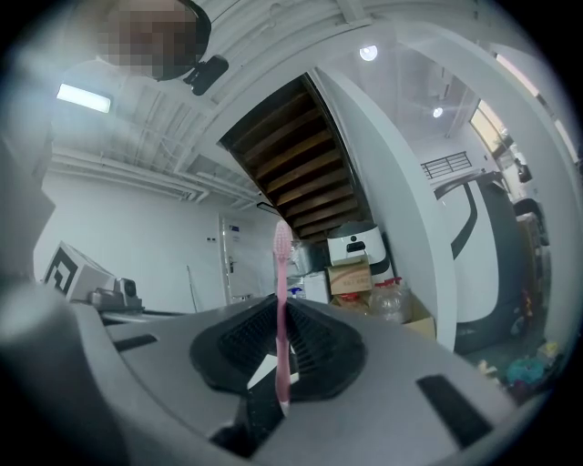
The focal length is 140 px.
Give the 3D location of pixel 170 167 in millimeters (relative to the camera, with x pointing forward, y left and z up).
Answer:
(1622, 1827, 1003)

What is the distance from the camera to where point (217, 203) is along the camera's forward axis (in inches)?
104.99

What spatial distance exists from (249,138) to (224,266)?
2151 mm

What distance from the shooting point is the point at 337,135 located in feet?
4.422

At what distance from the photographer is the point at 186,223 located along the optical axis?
203.2cm

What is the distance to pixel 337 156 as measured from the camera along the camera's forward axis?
1.466 metres

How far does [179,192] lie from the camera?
1.936 meters

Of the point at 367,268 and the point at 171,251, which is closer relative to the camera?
the point at 367,268

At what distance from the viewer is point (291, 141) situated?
4.814 ft

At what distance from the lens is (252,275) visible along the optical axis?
2919mm

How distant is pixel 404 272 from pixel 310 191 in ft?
4.796

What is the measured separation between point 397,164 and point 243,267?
9.528 ft

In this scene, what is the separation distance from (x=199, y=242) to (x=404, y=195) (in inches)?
105.37

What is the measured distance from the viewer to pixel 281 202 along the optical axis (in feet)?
6.847

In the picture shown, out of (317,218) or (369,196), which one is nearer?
(369,196)

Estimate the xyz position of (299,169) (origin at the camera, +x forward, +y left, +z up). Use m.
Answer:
(1.711, -0.131, 0.814)

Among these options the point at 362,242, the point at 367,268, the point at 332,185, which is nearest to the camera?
the point at 367,268
